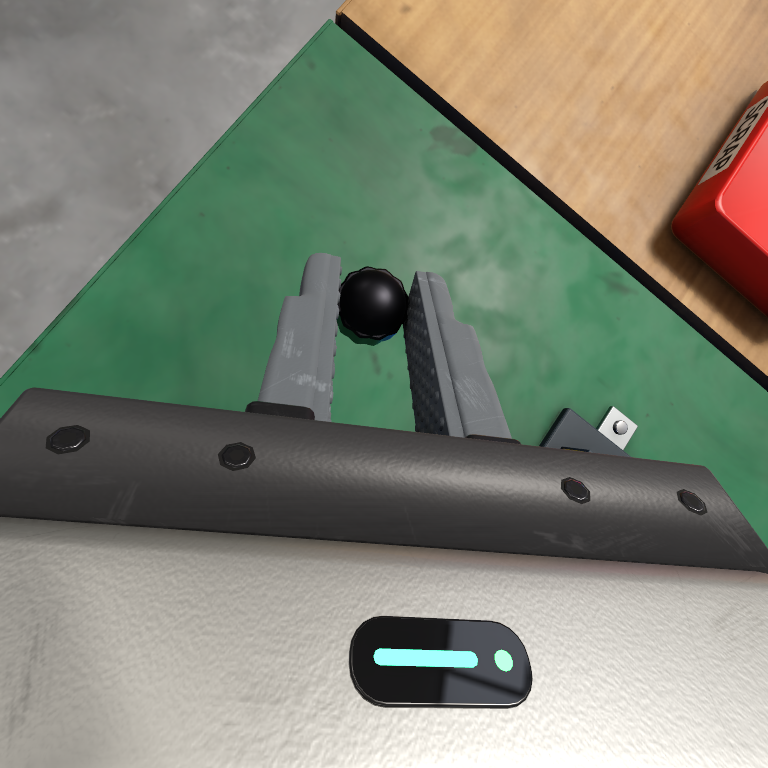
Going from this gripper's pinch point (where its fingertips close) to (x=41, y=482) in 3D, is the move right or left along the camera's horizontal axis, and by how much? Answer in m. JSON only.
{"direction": "left", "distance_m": 0.036}

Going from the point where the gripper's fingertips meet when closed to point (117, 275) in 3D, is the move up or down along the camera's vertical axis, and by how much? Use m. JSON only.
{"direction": "up", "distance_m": 0.032}

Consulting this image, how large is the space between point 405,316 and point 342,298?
22mm

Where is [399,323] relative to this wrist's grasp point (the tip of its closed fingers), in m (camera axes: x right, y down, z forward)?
(0.009, 0.012, -0.004)

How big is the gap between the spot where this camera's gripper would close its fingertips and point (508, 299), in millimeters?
177

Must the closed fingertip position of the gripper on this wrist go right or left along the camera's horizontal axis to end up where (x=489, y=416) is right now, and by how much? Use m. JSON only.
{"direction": "right", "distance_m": 0.027}

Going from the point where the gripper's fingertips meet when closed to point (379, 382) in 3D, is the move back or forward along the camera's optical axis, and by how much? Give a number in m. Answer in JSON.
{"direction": "forward", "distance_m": 0.132}

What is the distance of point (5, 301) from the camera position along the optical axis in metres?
0.964

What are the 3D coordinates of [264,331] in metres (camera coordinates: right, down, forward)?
(-0.074, -0.032, 0.271)

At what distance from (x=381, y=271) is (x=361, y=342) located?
0.025 metres

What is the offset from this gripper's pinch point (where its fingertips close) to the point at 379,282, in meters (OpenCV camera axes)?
(0.002, 0.000, -0.011)

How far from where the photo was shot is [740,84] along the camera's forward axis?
13.65 inches

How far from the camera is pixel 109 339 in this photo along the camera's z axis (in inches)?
10.06

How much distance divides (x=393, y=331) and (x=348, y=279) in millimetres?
22

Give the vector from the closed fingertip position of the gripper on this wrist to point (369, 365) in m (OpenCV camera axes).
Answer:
(-0.006, 0.020, 0.131)

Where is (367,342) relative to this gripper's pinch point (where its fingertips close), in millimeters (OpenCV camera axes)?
(-2, 18, 2)

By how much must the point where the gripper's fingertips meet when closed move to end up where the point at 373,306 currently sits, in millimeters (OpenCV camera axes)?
(0, 8, -12)

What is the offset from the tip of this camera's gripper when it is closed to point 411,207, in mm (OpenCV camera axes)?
(22, -85, 144)

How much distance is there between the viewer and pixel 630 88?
1.079 ft

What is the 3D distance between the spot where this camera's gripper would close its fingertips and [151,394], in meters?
0.175
